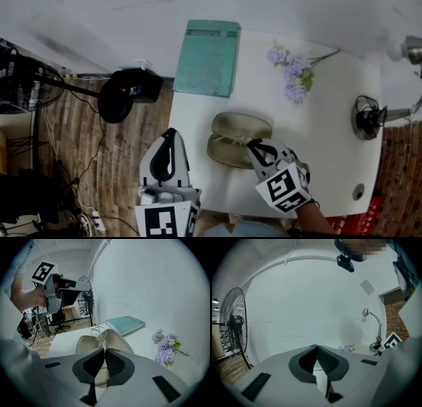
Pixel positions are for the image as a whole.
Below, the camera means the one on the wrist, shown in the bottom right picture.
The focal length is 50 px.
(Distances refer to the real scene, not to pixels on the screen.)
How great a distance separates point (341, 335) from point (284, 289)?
2.739 ft

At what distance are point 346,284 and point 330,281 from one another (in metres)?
0.226

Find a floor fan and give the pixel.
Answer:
(232, 325)

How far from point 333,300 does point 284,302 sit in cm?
51.4

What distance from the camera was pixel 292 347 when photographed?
0.445 m

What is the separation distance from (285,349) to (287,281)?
796 millimetres

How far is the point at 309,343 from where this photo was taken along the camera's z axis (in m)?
0.456

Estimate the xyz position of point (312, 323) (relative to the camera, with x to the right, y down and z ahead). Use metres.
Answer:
(-0.038, 0.005, 0.464)

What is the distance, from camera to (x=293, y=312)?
0.455 meters

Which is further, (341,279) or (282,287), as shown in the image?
(341,279)

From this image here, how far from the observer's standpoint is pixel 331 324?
1.558 ft

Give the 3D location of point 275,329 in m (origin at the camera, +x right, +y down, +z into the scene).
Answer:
(-0.435, 0.080, 0.439)

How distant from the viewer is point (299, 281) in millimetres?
465

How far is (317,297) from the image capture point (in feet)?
1.550

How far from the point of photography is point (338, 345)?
47.5 cm

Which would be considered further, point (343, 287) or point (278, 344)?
point (343, 287)

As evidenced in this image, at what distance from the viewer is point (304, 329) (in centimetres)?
45.8
